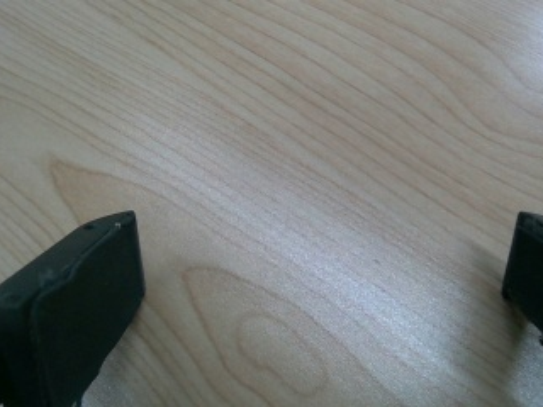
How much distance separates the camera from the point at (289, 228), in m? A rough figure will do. About 0.10 m
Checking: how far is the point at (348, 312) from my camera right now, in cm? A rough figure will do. About 9 cm
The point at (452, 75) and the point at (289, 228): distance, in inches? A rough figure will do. About 3 in
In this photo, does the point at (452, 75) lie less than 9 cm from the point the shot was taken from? Nope
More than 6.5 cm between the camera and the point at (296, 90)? Yep
